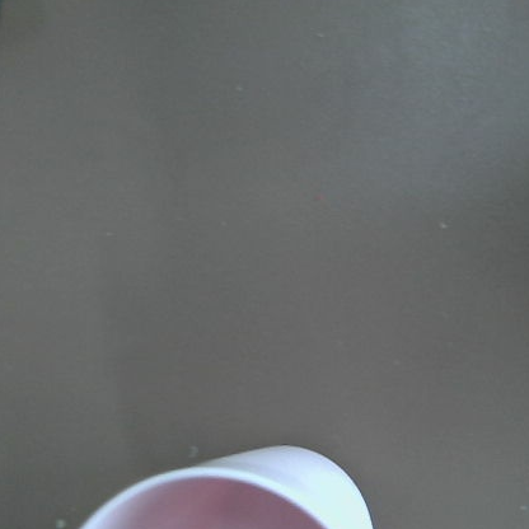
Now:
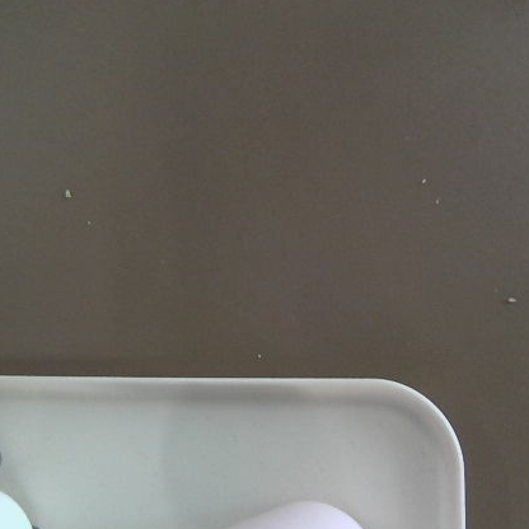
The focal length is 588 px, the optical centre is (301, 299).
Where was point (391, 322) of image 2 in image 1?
out of view
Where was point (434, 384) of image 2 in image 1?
out of view
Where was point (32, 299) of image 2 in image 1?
out of view
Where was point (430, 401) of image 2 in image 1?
out of view
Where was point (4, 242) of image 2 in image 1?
out of view
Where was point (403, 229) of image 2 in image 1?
out of view
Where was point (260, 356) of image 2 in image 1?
out of view
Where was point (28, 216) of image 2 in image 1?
out of view
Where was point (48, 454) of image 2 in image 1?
out of view
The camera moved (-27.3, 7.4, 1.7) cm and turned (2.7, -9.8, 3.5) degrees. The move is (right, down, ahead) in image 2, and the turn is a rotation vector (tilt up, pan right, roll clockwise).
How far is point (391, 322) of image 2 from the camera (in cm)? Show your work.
Match in image 1: out of view, so can't triangulate
Estimated depth: about 24.9 cm
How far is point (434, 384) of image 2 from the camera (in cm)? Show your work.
Match in image 1: out of view, so can't triangulate
Estimated depth: about 24.3 cm
